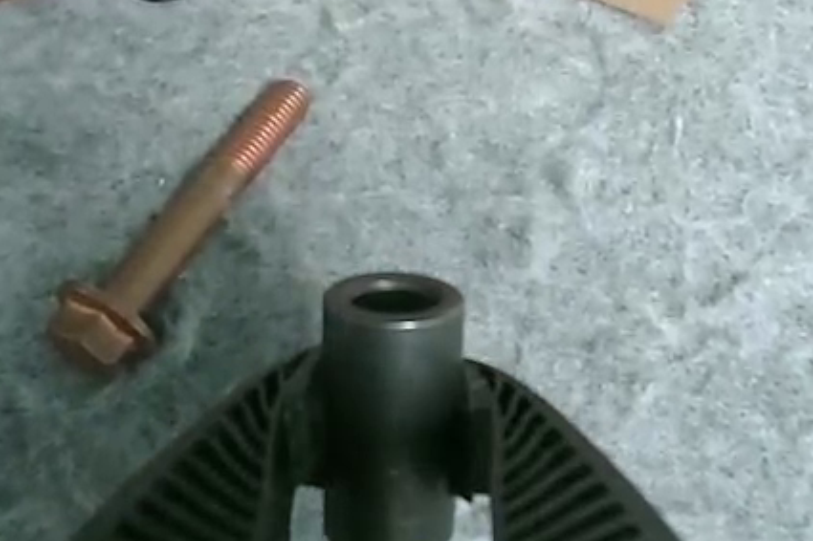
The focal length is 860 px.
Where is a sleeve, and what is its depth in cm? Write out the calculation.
Position in the image: (395, 482)
Endpoints: (307, 418), (488, 418)
Apparent size = 488 − 307 = 181 px
True size ≈ 2.4 cm
Depth = focal length × true size ÷ apparent size = 860 × 2.4 ÷ 181 = 11.4 cm
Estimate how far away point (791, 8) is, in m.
0.245
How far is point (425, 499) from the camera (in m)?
0.118
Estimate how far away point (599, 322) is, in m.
0.187
